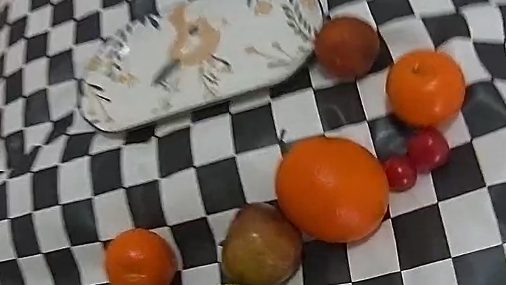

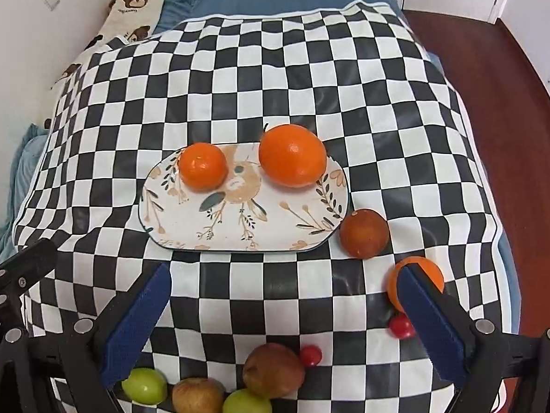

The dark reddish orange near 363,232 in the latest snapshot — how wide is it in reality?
0.056 meters

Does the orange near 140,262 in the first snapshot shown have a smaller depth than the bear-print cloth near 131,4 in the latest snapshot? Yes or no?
Yes

